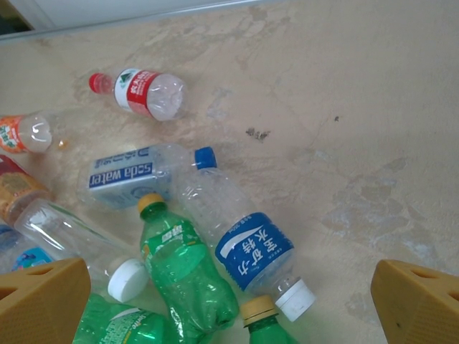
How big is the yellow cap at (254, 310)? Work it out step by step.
Physical size ~ 2.8 cm
Edges: (242, 315), (273, 303)
Size in the image = sqrt((273 - 242)**2 + (315 - 303)**2) = 33 px
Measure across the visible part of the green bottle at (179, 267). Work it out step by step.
Physical size ~ 5.7 cm
Edges: (152, 279), (209, 255)
Size in the image = sqrt((209 - 152)**2 + (279 - 255)**2) = 62 px
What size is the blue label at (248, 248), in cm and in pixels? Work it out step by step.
Physical size ~ 5.8 cm
Edges: (226, 268), (275, 226)
Size in the image = sqrt((275 - 226)**2 + (268 - 226)**2) = 65 px
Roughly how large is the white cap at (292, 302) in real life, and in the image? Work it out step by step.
Physical size ~ 2.9 cm
Edges: (283, 312), (308, 289)
Size in the image = sqrt((308 - 283)**2 + (312 - 289)**2) = 34 px
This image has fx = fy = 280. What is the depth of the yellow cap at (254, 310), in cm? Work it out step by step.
Depth = focal length * physical size / size in the image = 280 * 2.8 / 33 = 23.8 cm
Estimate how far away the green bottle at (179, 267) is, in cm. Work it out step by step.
Depth = focal length * physical size / size in the image = 280 * 5.7 / 62 = 25.7 cm
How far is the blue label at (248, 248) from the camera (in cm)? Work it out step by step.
Depth = focal length * physical size / size in the image = 280 * 5.8 / 65 = 25.0 cm
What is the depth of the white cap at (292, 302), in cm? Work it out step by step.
Depth = focal length * physical size / size in the image = 280 * 2.9 / 34 = 23.9 cm
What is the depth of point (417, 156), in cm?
30.6
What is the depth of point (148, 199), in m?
0.316
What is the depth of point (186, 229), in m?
0.279
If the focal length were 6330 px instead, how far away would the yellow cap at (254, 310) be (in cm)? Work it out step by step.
Depth = focal length * physical size / size in the image = 6330 * 2.8 / 33 = 537.1 cm
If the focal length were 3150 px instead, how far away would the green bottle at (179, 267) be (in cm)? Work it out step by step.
Depth = focal length * physical size / size in the image = 3150 * 5.7 / 62 = 289.6 cm
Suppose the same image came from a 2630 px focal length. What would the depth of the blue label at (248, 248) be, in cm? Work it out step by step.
Depth = focal length * physical size / size in the image = 2630 * 5.8 / 65 = 234.7 cm
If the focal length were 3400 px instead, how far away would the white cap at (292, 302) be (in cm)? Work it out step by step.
Depth = focal length * physical size / size in the image = 3400 * 2.9 / 34 = 290.0 cm
